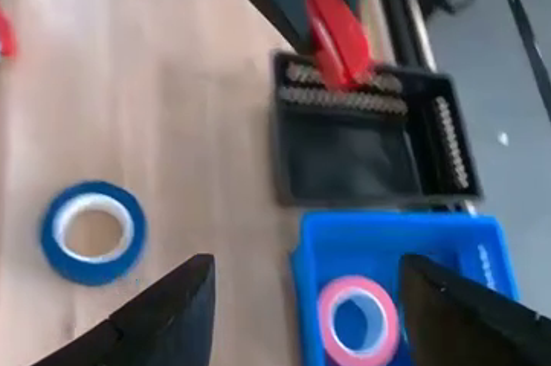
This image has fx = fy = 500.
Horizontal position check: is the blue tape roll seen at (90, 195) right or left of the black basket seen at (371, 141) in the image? left
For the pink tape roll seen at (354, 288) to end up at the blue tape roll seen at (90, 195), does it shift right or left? left
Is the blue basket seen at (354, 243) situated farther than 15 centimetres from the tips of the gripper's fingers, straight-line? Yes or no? yes
